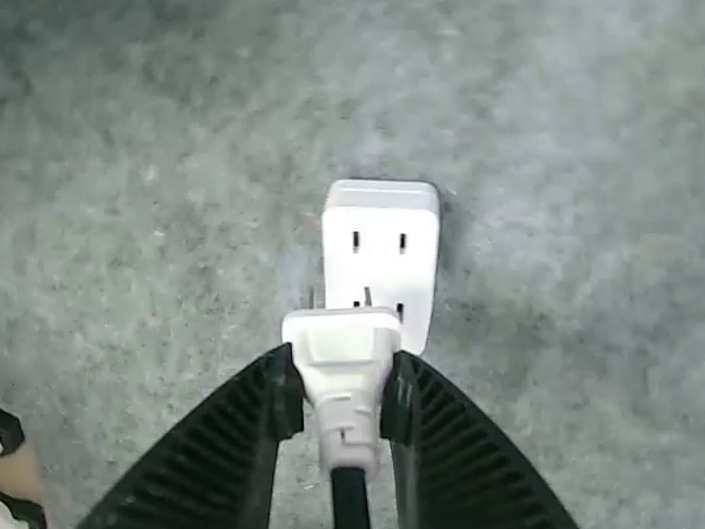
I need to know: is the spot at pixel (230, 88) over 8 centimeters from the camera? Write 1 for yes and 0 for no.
1
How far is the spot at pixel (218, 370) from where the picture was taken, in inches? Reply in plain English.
From the viewpoint of this photo, the spot at pixel (218, 370) is 8.4 inches away.
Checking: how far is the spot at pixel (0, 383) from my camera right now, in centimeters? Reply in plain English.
From the lens, the spot at pixel (0, 383) is about 22.6 centimeters away.
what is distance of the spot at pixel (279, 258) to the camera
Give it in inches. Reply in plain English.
The distance from the camera to the spot at pixel (279, 258) is 7.5 inches.
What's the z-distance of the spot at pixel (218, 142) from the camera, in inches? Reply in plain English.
From where the picture was taken, the spot at pixel (218, 142) is about 6.8 inches away.
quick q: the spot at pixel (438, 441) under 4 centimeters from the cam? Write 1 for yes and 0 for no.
0
